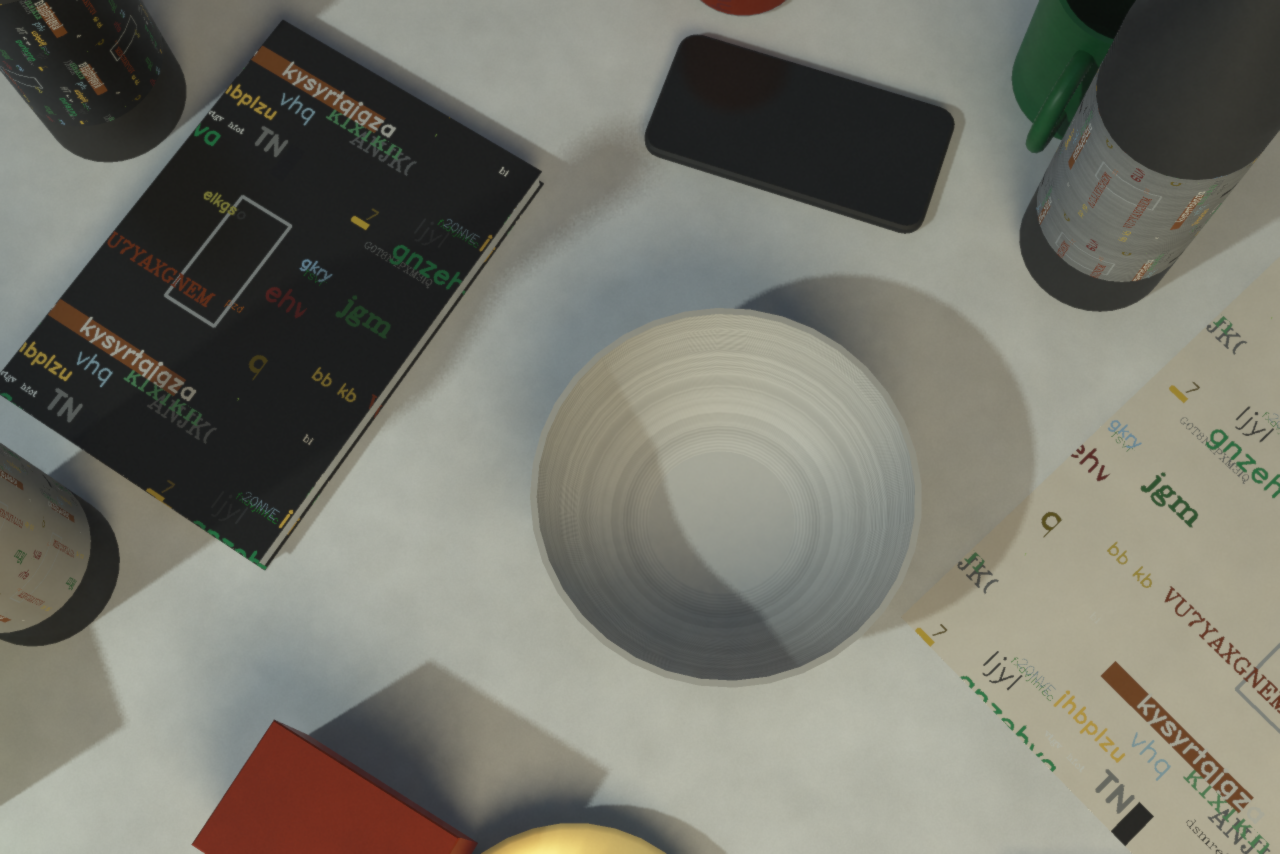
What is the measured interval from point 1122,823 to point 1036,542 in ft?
0.441

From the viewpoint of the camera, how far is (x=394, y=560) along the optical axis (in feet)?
2.467

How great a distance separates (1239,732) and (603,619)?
0.984 ft

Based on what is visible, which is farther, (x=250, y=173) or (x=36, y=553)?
(x=250, y=173)

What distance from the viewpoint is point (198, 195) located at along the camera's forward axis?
79.4 cm

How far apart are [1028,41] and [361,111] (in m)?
0.342

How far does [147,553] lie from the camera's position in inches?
29.74

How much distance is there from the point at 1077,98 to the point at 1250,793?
34.2 cm

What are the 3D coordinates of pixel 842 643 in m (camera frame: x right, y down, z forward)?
(0.088, 0.094, 0.673)

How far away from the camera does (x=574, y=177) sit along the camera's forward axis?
2.655 feet

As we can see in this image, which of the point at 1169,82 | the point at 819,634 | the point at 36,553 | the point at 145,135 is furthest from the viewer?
the point at 145,135

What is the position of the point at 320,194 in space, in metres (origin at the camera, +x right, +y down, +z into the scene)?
(-0.163, -0.119, 0.793)

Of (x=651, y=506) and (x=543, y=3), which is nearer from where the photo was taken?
(x=651, y=506)

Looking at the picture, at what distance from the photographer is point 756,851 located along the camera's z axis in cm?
70.9

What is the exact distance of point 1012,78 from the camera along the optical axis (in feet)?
2.687

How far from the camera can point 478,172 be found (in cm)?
79.5

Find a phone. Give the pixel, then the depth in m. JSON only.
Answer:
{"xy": [800, 133], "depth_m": 0.805}

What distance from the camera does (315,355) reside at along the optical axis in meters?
0.767

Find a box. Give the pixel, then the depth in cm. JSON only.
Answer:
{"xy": [318, 807], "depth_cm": 65.5}
